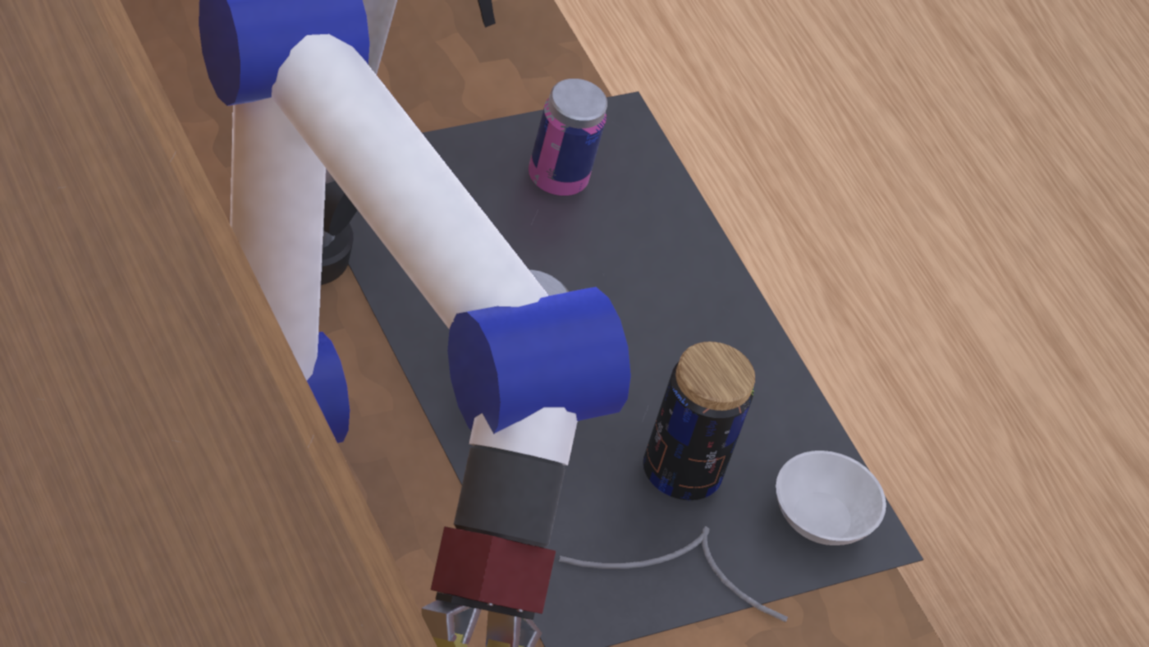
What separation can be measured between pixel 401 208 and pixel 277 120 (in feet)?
0.52

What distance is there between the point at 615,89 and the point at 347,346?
5.489 feet

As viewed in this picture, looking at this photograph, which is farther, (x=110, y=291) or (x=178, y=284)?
(x=110, y=291)

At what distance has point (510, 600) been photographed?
2261 millimetres

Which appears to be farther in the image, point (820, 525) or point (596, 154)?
point (596, 154)

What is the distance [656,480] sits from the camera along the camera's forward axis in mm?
2738

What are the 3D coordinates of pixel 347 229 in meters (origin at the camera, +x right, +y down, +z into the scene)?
(-0.210, -0.087, 2.837)

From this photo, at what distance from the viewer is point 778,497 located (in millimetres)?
2726

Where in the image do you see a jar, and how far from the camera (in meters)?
[699, 421], 2.660 meters

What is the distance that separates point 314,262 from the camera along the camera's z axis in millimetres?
2501

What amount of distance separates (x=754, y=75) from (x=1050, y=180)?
457 mm

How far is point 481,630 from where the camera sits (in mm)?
2613

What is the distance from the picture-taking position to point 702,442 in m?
2.68

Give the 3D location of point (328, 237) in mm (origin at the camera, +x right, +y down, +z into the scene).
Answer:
(-226, -79, 2810)

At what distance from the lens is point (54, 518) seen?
102.99 inches

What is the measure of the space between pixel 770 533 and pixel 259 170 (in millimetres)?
611

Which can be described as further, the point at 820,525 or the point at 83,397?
the point at 820,525

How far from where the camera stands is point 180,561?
7.530 ft
